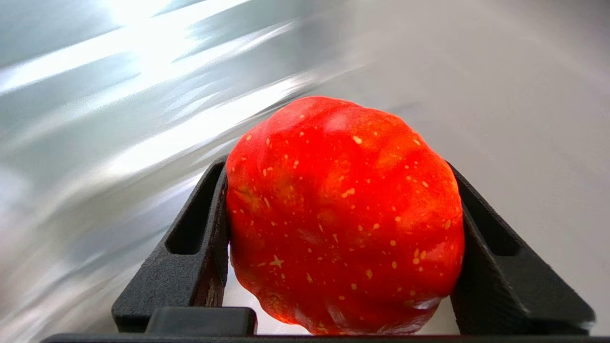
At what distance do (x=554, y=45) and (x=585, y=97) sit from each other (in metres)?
0.109

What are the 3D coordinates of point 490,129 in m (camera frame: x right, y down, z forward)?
(0.298, -0.067, 0.494)

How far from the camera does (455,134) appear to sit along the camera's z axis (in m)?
0.492

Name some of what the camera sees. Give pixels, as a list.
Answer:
- ball (342, 214)

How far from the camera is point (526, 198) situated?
1.449ft

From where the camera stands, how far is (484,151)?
47.8 centimetres

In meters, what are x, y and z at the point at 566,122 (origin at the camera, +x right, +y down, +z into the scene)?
(0.427, -0.079, 0.500)

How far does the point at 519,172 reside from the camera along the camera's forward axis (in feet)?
1.509

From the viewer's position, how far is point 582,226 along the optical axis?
421mm

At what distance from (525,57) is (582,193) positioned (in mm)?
254

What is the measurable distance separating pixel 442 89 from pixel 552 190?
0.221 m

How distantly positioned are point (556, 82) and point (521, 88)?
6.6 cm

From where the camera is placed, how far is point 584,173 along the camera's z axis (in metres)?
0.459

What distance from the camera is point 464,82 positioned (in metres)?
0.529

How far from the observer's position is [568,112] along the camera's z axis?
1.667 ft
